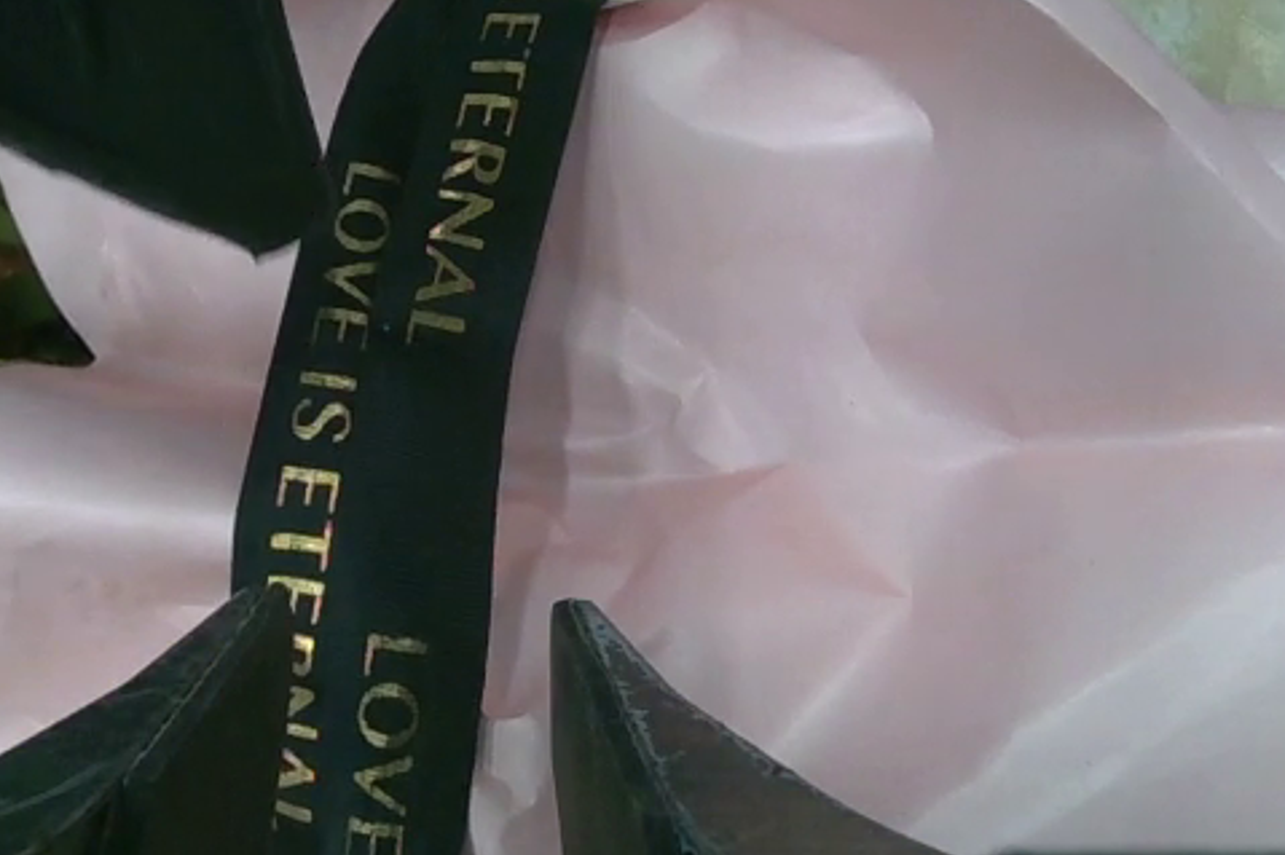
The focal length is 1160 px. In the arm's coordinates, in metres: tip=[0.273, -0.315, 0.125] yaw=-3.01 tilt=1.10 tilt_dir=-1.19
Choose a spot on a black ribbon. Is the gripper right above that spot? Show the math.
Black ribbon: at (371, 491)
Going straight down, the gripper lands at: (512, 629)
Error right in the picture: about -0.020 m
Error up in the picture: about 0.021 m
Picture right, in the arm's axes = (cos(yaw), sin(yaw)) = (cos(-3.01), sin(-3.01)) = (-0.991, -0.131)
Picture up, in the arm's axes = (-sin(yaw), cos(yaw)) = (0.131, -0.991)
Move = error right * picture right + error up * picture up = -0.020 * (-0.991, -0.131) + 0.021 * (0.131, -0.991) = (0.023, -0.018) m
New position = tip + move = (0.273, -0.315) + (0.023, -0.018) = (0.296, -0.333) m
Distance to move = sqrt(0.023^2 + (-0.018)^2) = 0.029 m
Lined up (within 0.02 m)? 0.029 >= 0.02, so no
